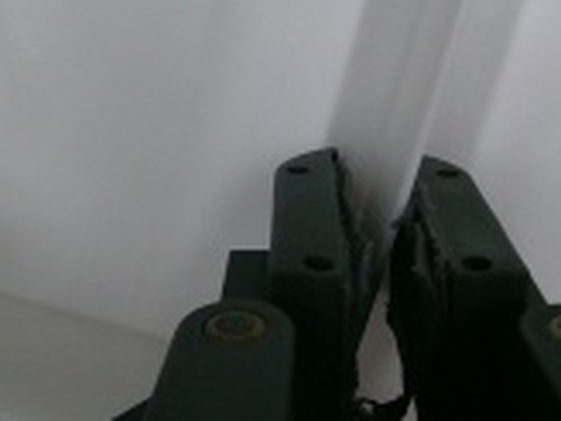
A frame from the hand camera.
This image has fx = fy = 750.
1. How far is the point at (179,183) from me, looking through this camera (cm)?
17.3 centimeters
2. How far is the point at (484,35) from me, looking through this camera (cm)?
16.4 centimeters
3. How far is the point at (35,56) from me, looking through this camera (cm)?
16.9 centimeters
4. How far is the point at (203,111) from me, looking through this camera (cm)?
17.0 centimeters
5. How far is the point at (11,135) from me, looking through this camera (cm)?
17.3 centimeters
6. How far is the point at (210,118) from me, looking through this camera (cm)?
17.0 centimeters
